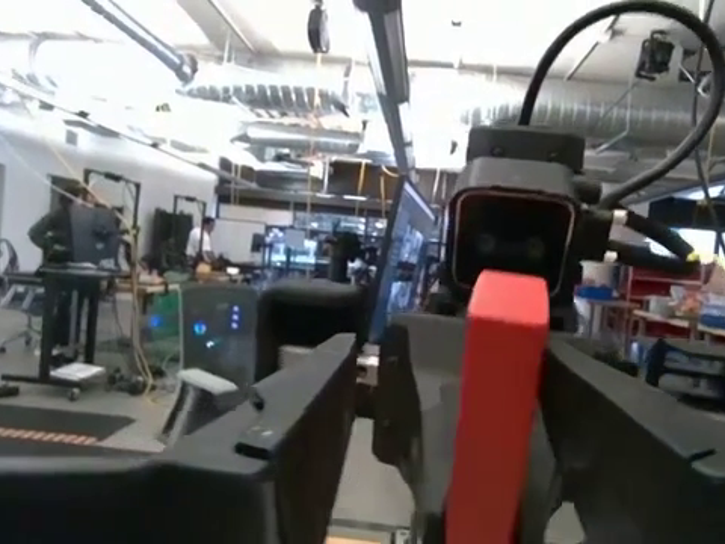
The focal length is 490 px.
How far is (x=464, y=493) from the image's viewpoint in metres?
0.099

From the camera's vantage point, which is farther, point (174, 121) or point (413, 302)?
point (174, 121)

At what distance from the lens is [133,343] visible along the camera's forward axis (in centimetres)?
413.7

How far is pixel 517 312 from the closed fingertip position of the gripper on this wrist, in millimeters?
26

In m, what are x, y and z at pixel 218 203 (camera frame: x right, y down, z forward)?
(-1.422, -0.684, 5.032)

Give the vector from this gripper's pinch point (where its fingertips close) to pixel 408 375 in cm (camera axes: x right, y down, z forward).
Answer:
(-0.5, 1.5, 5.5)

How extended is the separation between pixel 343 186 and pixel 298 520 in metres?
4.962

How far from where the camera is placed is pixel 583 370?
8.4 cm

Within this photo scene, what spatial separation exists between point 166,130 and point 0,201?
180.1 centimetres

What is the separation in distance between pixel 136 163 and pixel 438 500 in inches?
214.44

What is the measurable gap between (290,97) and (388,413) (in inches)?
174.65

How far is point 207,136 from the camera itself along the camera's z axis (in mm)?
4885

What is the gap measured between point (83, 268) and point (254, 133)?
6.542 feet

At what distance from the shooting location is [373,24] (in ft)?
6.922

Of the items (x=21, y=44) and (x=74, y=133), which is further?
(x=74, y=133)

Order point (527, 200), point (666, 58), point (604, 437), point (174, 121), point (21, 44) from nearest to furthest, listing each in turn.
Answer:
point (604, 437) → point (527, 200) → point (666, 58) → point (21, 44) → point (174, 121)

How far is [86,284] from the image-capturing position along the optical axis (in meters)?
3.842

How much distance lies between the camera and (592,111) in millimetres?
3734

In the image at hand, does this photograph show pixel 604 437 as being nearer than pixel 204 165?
Yes

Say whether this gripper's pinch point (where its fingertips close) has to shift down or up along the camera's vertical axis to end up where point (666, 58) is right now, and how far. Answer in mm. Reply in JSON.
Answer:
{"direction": "up", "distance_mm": 1541}

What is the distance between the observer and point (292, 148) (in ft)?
16.186

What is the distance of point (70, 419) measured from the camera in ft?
10.699

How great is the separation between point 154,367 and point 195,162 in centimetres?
199.3

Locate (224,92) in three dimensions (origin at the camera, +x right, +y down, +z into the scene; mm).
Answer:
(-1164, -1524, 4293)

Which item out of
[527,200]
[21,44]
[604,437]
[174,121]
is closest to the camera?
[604,437]

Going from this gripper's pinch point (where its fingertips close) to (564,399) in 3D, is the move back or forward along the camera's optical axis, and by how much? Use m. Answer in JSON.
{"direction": "back", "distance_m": 0.018}

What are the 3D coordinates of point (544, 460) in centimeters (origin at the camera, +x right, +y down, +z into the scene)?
(4.4, 4.6, 11.5)
